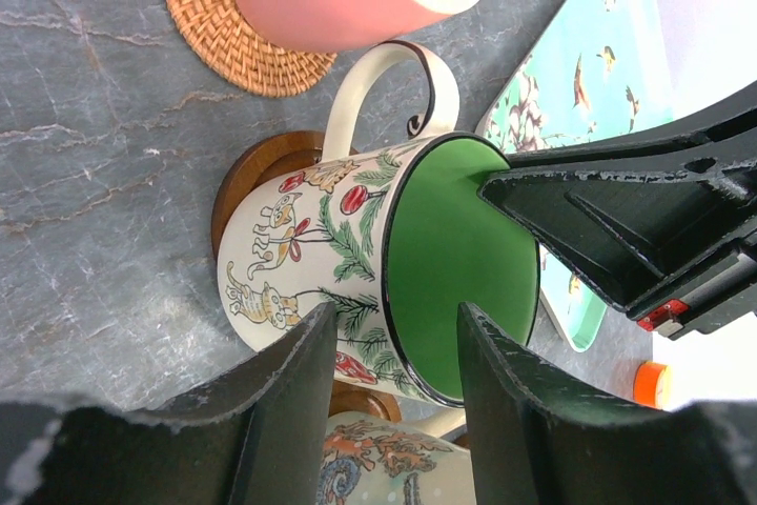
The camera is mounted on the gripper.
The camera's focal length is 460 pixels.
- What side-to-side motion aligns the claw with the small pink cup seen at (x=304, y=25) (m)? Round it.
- Left: 0.04 metres.
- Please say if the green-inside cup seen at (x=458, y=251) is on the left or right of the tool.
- Right.
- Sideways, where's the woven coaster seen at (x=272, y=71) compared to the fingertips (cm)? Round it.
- Left: 6 centimetres.
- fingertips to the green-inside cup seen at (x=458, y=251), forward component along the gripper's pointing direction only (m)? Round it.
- 0.04 metres.
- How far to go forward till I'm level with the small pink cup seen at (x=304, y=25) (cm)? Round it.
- 13 centimetres.
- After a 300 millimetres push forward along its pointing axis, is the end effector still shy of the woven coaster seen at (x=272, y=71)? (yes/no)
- No.
